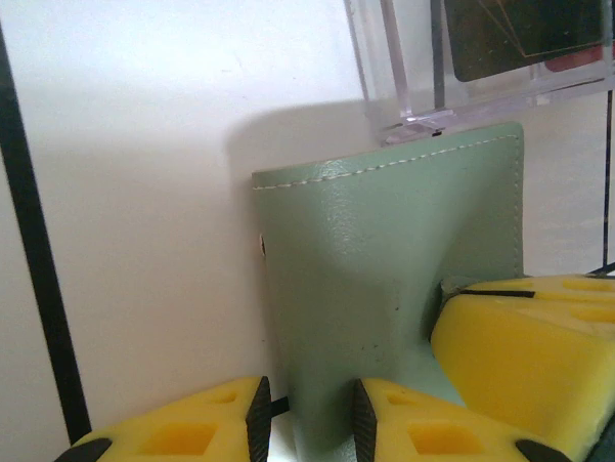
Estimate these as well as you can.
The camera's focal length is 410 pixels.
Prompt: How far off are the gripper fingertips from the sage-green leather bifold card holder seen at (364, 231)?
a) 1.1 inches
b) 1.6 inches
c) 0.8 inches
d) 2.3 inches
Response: b) 1.6 inches

